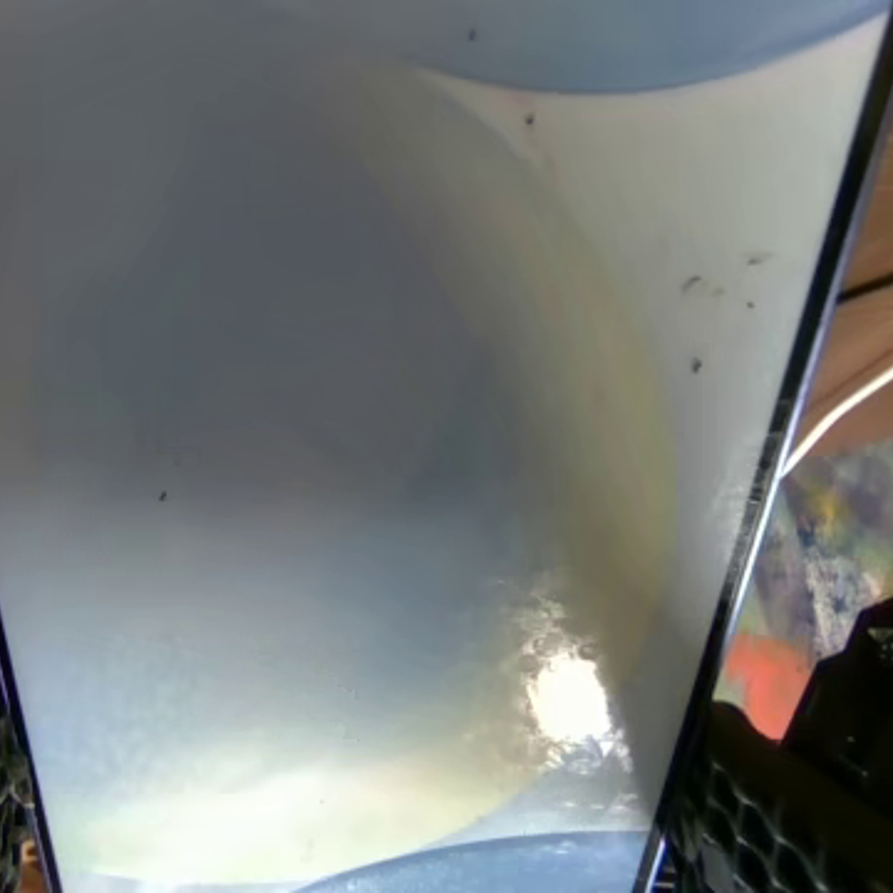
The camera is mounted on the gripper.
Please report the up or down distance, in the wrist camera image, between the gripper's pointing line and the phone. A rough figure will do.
6 cm up.
